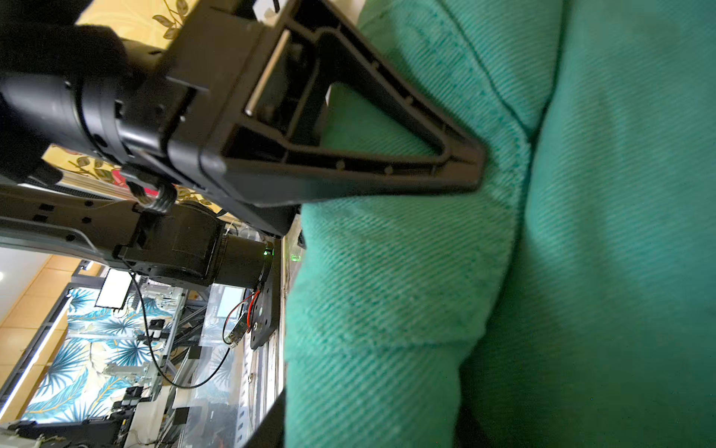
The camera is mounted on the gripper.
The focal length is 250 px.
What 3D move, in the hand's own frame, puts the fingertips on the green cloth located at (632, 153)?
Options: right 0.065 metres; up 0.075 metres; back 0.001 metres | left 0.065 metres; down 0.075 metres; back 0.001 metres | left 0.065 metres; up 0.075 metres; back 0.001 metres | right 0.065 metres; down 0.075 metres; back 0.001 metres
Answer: right 0.065 metres; up 0.075 metres; back 0.001 metres
